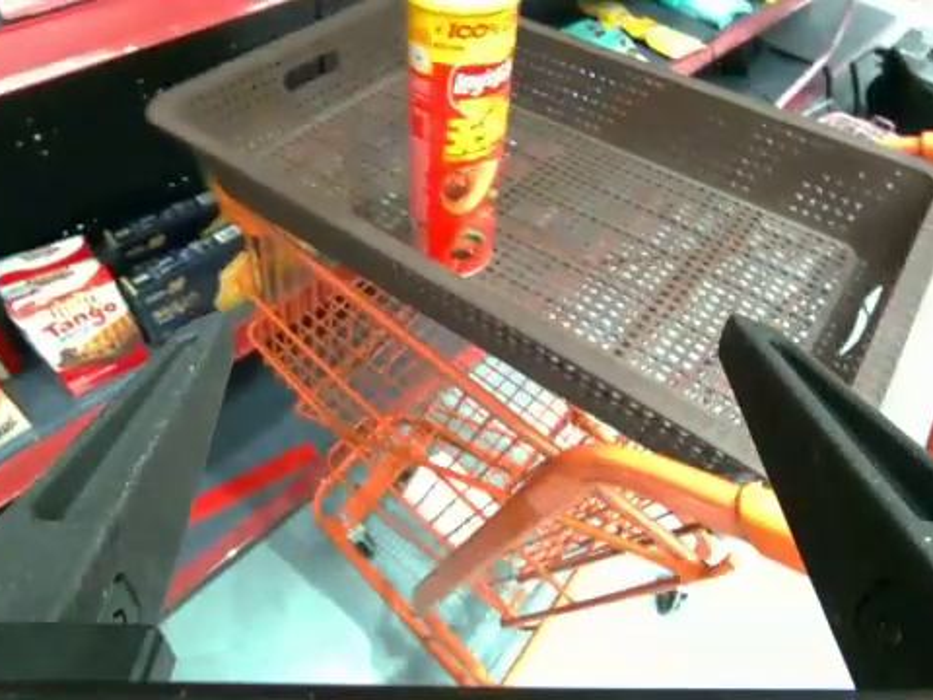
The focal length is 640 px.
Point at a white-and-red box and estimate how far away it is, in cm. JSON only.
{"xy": [57, 288], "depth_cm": 63.8}
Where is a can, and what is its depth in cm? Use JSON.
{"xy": [463, 32], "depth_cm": 33.6}
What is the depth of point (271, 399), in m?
1.190
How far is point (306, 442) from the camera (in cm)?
117.2
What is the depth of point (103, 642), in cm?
6.2
